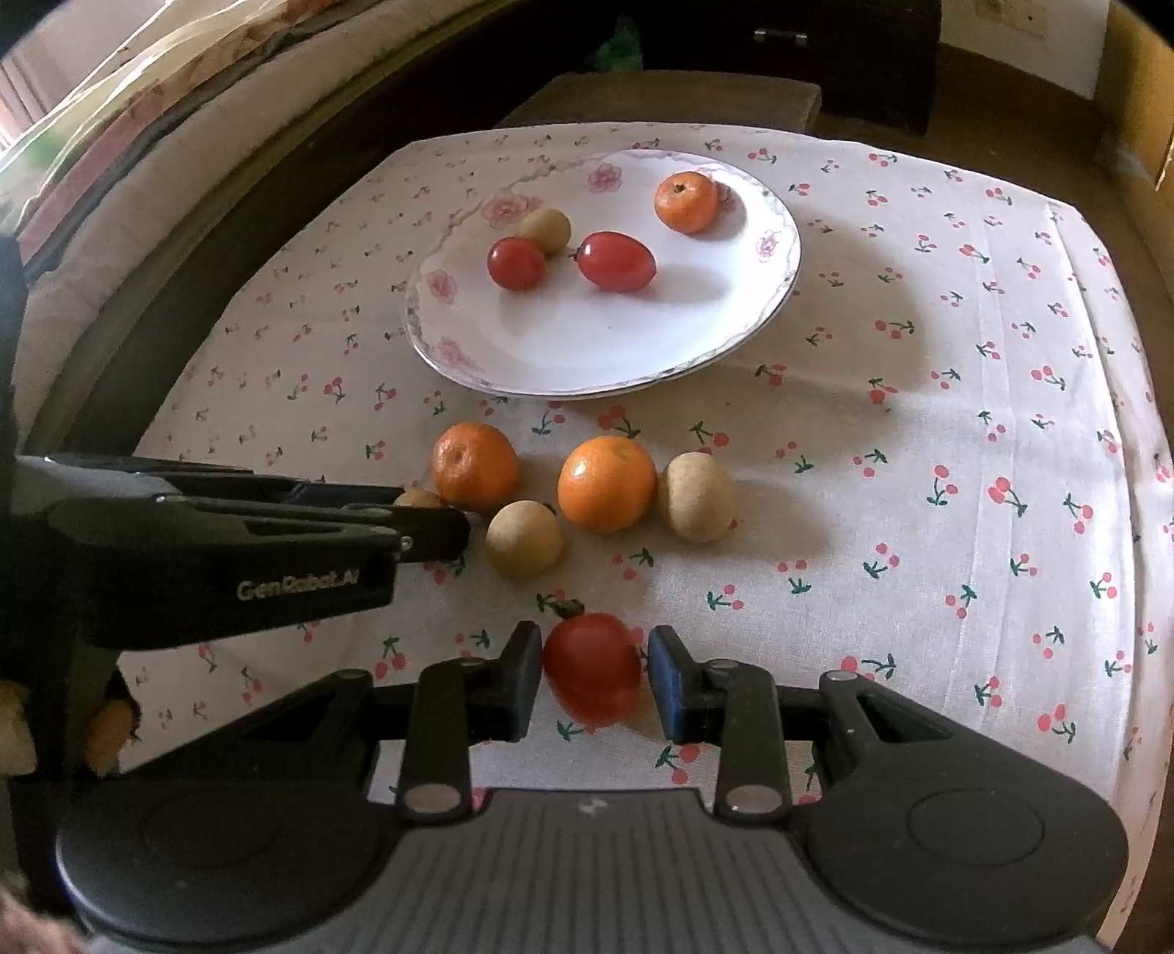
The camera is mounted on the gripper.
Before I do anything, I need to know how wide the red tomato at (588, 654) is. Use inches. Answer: Around 0.9 inches
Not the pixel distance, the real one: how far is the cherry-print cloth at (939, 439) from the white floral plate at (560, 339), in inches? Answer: Around 6.7 inches
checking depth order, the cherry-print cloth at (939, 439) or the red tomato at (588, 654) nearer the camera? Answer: The red tomato
